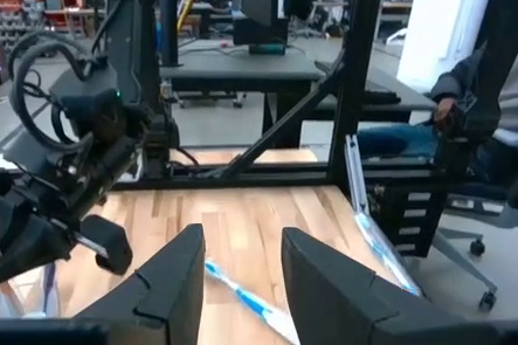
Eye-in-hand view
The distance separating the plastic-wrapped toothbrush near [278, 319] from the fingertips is 382 mm.
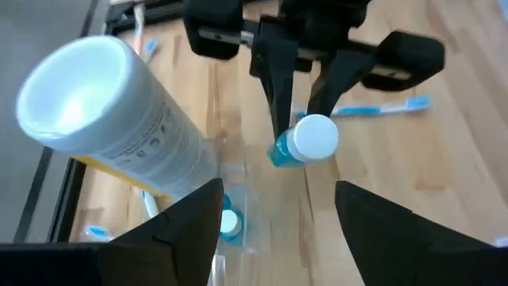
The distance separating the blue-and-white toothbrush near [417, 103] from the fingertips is 336 mm.
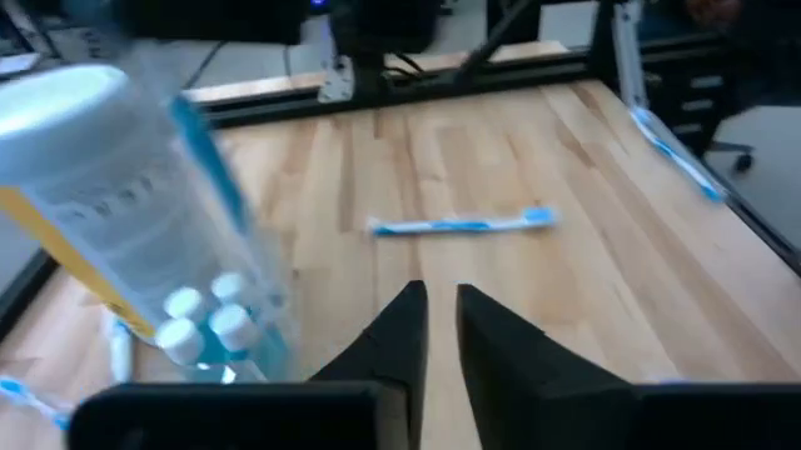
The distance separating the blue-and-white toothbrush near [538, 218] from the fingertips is 327 mm.
